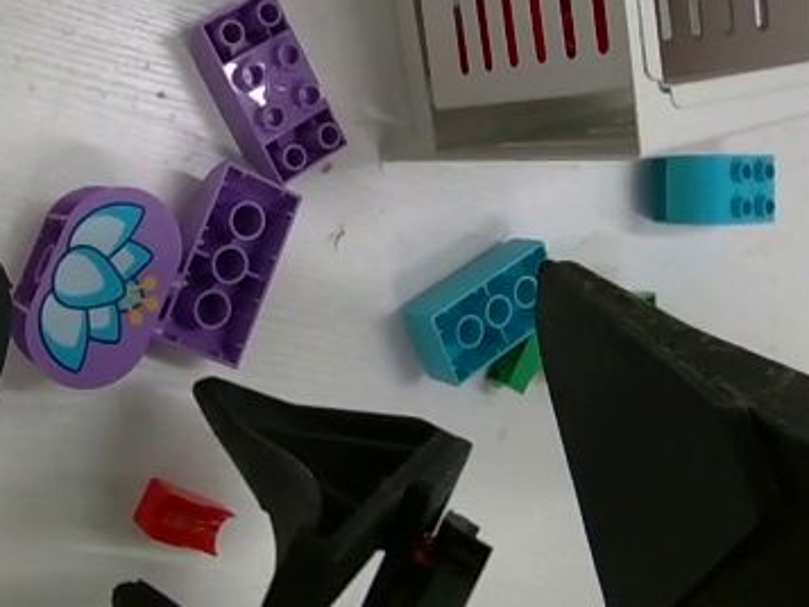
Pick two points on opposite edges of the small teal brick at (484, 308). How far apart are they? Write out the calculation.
Actual size ≈ 3.8 cm
Endpoints: (461, 271), (511, 349)
Size in the image = √((511 - 461)² + (349 - 271)²) = 93 px
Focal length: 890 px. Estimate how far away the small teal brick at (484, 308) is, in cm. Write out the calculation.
Depth = focal length · actual size / size in the image = 890 · 3.8 / 93 = 36.4 cm
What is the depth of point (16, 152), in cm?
28.8
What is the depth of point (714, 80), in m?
0.254
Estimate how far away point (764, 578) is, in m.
0.077
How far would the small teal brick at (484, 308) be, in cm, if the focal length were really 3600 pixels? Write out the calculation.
Depth = focal length · actual size / size in the image = 3600 · 3.8 / 93 = 147.1 cm
